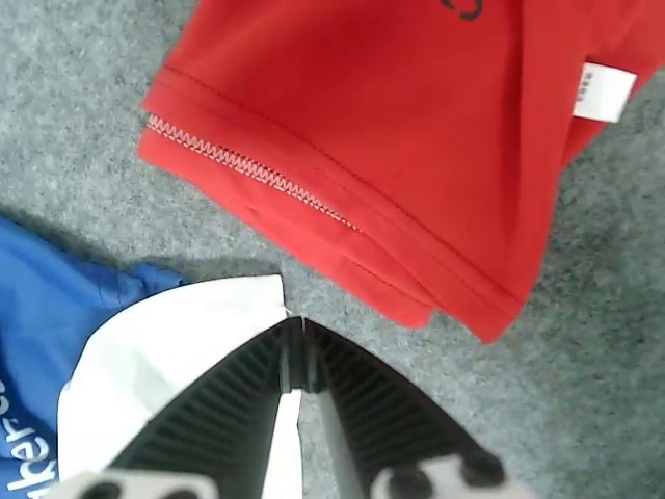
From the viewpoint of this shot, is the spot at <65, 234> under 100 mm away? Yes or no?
No
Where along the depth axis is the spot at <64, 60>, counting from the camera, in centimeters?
17.3 cm
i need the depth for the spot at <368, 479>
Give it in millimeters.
79 mm
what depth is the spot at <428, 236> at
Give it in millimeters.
172 mm
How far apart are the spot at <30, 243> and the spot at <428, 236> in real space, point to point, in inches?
6.1 in
